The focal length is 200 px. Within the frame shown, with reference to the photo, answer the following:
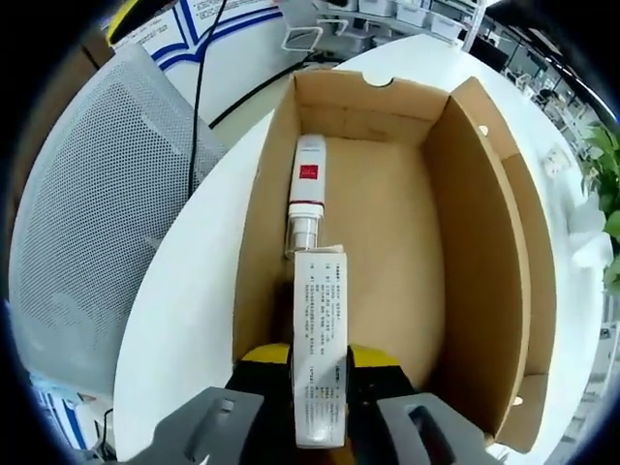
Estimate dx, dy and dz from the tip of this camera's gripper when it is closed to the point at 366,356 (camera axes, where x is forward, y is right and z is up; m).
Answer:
(-0.040, 0.011, 0.004)

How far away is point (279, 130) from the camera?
0.397 ft

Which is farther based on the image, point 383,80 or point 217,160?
point 217,160

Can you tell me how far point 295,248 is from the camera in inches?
6.03

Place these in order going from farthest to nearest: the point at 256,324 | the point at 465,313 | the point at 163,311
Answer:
the point at 163,311 → the point at 465,313 → the point at 256,324

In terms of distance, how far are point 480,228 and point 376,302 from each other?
104mm

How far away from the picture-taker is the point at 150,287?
16.5 centimetres

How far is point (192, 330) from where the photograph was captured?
155 mm

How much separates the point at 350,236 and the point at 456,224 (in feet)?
0.322

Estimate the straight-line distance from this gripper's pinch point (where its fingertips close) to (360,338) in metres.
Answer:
0.036

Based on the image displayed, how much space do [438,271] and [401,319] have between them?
0.057 meters

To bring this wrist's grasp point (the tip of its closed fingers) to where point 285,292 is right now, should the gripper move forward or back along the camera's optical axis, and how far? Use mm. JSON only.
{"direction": "forward", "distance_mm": 29}

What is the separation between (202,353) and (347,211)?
18.9 cm

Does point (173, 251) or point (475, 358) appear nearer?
point (475, 358)

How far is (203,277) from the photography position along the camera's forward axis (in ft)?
0.557

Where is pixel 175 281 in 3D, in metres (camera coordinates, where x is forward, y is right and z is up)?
(0.168, -0.146, -0.032)

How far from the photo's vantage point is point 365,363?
0.081 m

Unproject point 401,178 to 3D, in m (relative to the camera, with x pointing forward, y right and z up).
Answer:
(0.193, 0.084, 0.074)

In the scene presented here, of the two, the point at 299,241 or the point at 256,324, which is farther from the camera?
the point at 299,241

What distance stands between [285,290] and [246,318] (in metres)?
0.069

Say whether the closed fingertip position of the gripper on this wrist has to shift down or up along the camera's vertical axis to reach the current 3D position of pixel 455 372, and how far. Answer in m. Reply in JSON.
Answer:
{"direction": "down", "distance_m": 0.047}

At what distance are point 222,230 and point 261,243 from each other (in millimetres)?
100

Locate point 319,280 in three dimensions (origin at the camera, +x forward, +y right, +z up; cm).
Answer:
(10.6, -0.1, -1.6)

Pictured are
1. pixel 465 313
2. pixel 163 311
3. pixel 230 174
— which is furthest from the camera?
pixel 230 174

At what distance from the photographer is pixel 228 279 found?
6.67 inches

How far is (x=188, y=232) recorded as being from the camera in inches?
7.18

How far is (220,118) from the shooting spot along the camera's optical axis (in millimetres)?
1219
